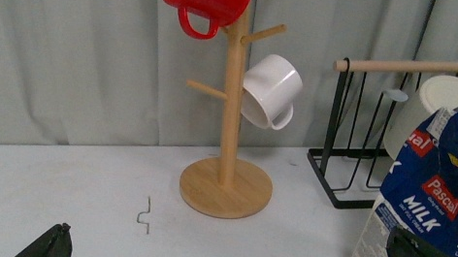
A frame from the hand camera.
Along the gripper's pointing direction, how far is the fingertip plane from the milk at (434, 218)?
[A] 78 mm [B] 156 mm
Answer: B
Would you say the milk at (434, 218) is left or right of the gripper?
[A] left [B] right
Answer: B
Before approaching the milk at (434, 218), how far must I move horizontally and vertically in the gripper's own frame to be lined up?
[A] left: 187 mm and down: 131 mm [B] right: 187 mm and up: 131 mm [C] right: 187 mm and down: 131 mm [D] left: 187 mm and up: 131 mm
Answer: C
